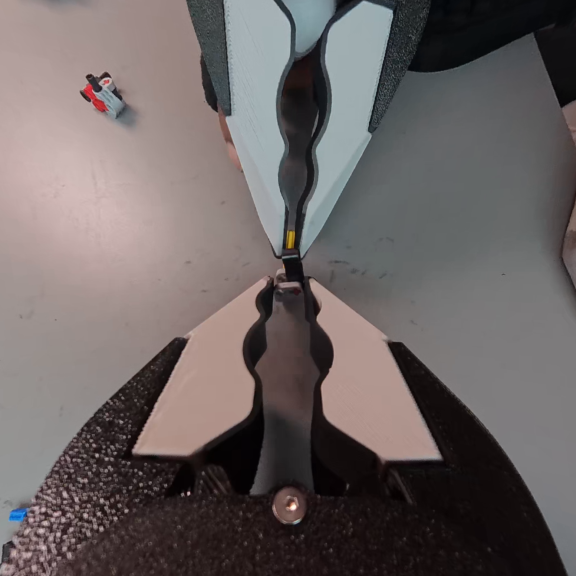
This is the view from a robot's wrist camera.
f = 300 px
The yellow axle at (290, 237) — depth?
Roughly 15.4 cm.
Can you estimate how far the spot at (193, 195) is from the spot at (181, 553)?
Roughly 18.5 cm.
How far from the camera would you say the spot at (439, 230) is?
Roughly 18.0 cm.
